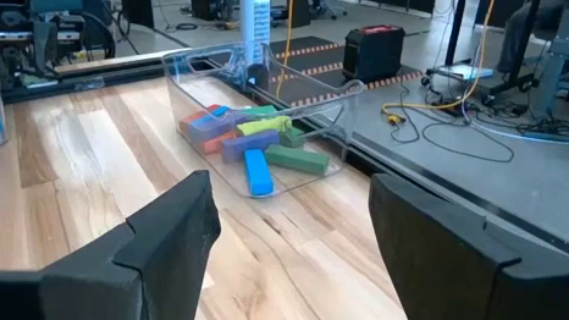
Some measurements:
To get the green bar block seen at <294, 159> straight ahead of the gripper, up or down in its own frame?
down
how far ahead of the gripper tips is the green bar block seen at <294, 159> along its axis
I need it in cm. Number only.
34.0
